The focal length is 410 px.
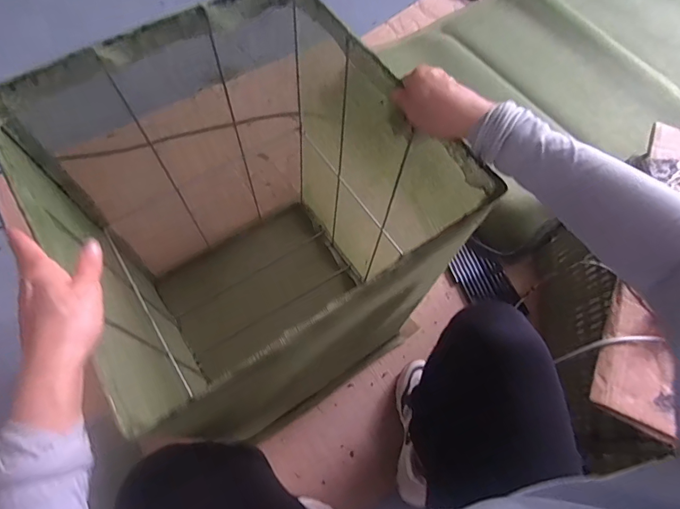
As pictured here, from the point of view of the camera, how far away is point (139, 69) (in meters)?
1.096

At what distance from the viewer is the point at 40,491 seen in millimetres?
262

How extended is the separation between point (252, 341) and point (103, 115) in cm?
50.0

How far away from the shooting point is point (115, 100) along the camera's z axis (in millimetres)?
524

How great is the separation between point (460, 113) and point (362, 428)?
2.147ft

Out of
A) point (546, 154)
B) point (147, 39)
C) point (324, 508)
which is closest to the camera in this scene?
point (546, 154)

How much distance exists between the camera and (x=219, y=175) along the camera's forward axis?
1.024 metres

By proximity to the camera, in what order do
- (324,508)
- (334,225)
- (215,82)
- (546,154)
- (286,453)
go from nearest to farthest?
(546,154) → (324,508) → (286,453) → (334,225) → (215,82)

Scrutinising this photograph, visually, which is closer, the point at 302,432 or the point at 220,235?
the point at 302,432

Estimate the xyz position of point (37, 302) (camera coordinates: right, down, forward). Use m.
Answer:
(-0.230, 0.037, 0.310)

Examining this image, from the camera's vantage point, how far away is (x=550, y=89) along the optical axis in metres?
1.210

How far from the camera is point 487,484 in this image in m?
0.532

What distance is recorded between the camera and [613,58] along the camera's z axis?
1.246 metres

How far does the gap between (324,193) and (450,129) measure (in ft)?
1.548

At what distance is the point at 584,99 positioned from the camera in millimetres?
1162

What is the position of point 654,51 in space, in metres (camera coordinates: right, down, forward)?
(0.982, -0.634, 1.309)

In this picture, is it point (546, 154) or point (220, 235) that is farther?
point (220, 235)

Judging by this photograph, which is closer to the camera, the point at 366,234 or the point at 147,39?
the point at 147,39

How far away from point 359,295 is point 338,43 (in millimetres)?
347

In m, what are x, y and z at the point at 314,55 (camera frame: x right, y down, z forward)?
(-0.038, -0.291, 0.602)

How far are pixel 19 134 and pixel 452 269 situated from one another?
32.71 inches

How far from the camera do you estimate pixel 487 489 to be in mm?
532

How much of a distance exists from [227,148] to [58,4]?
835mm
